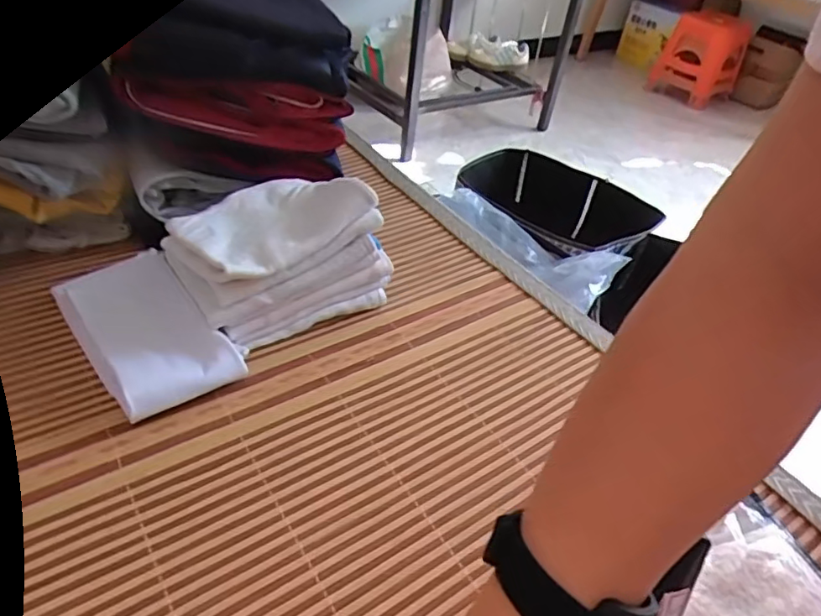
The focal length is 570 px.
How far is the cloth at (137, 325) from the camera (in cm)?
45.2
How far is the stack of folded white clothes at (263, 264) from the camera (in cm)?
48.4
